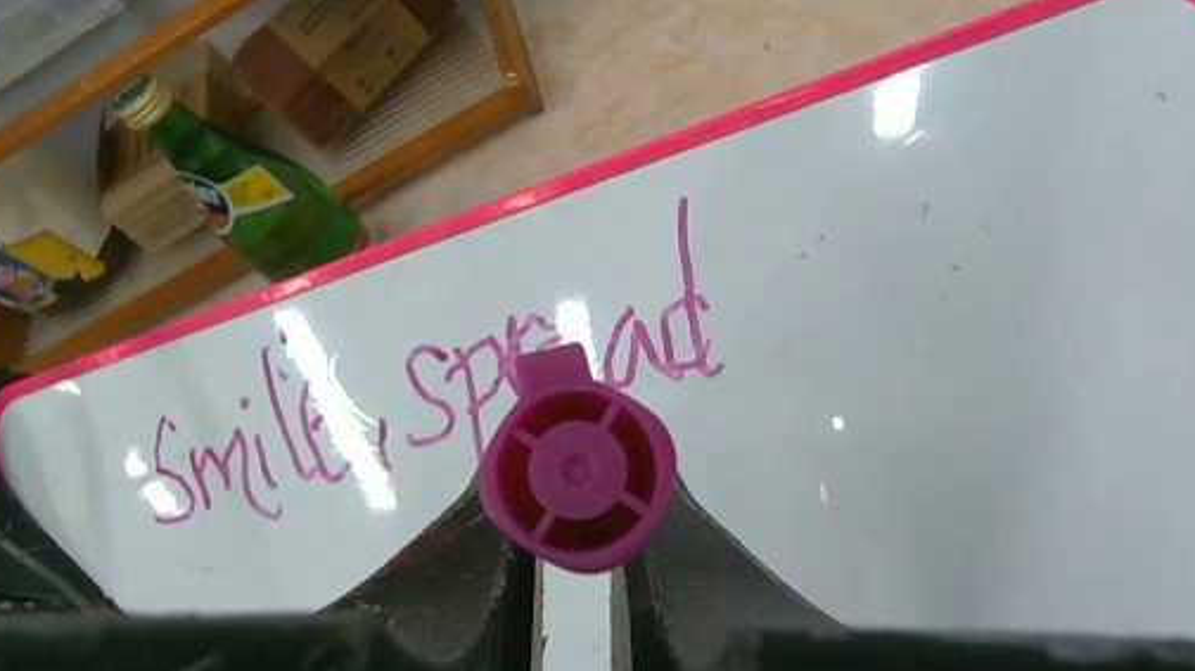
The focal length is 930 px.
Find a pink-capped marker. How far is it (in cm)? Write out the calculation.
Position in the image: (577, 468)
Endpoints: (499, 432), (674, 492)
Span in the image = √((674 − 499)² + (492 − 432)²) = 185 px
True span ≈ 1.7 cm
Depth = focal length × true span / span in the image = 930 × 1.7 / 185 = 8.5 cm
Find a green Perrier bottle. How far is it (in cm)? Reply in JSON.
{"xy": [271, 207], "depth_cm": 52.9}
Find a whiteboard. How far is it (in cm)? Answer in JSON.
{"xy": [973, 314], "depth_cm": 24.2}
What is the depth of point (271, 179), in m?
0.527
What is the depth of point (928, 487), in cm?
25.2
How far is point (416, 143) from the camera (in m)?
0.630
